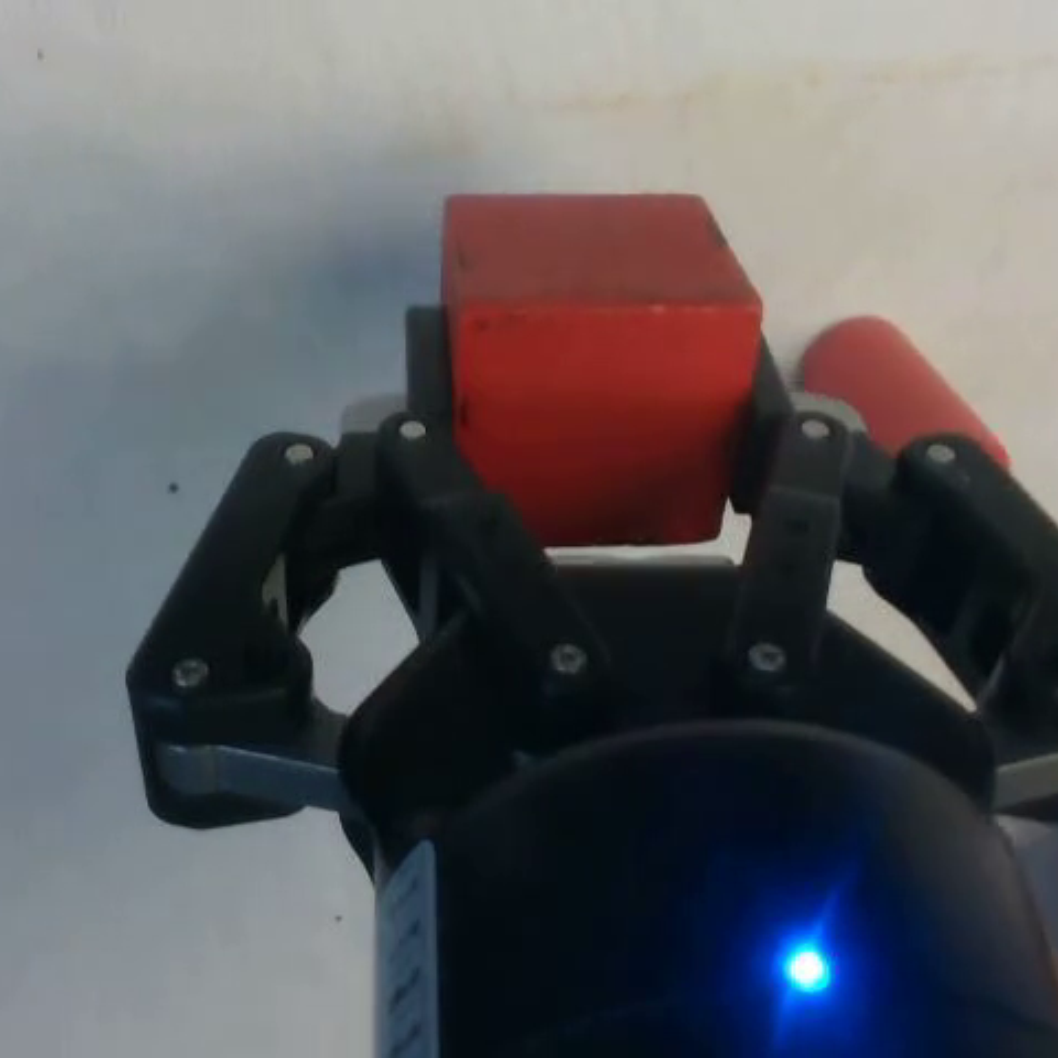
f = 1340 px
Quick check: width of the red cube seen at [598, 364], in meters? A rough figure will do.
0.05 m
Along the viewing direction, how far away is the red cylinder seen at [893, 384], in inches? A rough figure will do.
13 in
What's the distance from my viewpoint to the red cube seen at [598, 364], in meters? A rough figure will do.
0.19 m
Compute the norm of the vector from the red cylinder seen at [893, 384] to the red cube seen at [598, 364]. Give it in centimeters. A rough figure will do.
16 cm
